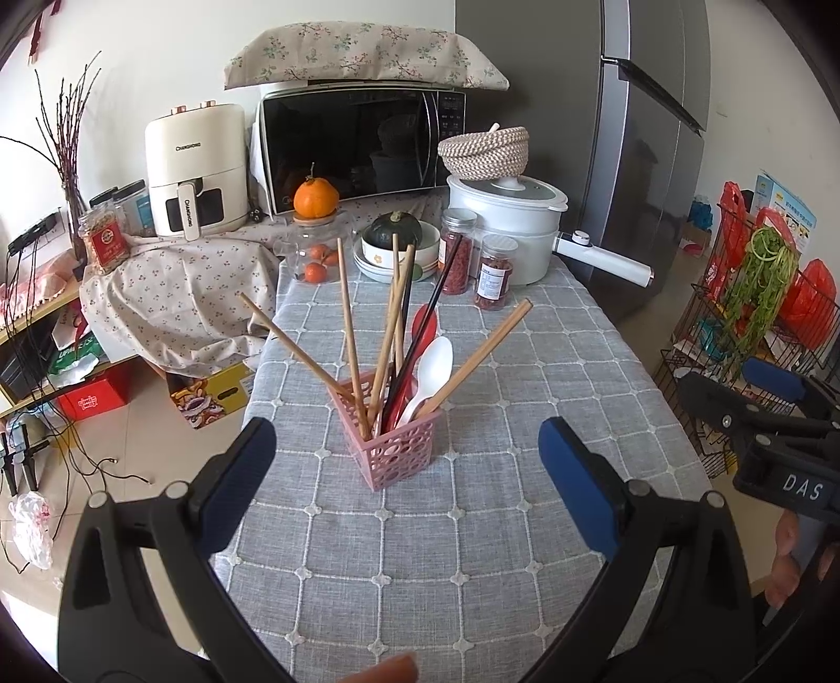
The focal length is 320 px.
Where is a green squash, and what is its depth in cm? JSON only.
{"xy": [400, 224], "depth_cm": 57.0}
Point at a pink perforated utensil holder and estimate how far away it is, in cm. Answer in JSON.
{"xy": [398, 454], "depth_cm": 27.6}
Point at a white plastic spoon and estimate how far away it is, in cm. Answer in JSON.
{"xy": [436, 361], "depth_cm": 27.6}
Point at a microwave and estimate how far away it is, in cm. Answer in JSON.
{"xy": [371, 138], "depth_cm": 57.9}
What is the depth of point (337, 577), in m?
0.23
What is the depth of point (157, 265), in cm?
51.9
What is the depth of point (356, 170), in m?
0.61
